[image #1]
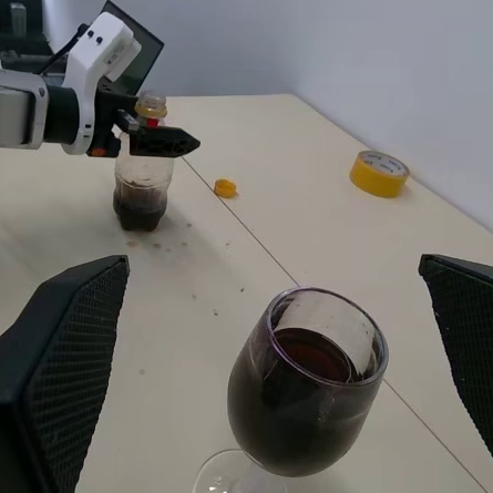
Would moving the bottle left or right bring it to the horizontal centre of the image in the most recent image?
right

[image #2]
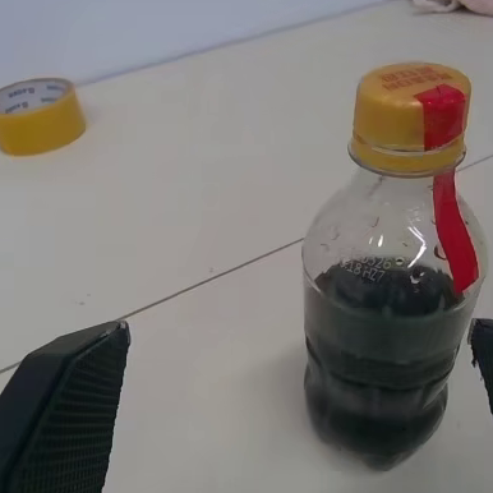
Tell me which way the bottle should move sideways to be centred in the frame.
left

